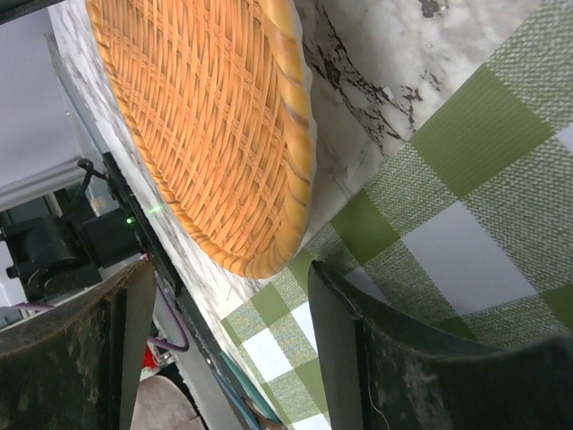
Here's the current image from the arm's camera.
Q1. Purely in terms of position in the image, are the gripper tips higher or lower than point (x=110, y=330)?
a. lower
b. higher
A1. b.

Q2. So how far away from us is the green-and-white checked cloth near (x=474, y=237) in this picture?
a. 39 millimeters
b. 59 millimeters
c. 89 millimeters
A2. c.

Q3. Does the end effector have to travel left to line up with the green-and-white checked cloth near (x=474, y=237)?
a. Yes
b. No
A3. b.

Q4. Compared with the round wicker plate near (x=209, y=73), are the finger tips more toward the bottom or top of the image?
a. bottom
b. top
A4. a.

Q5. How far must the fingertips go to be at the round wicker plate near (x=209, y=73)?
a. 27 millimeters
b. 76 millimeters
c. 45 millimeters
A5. b.

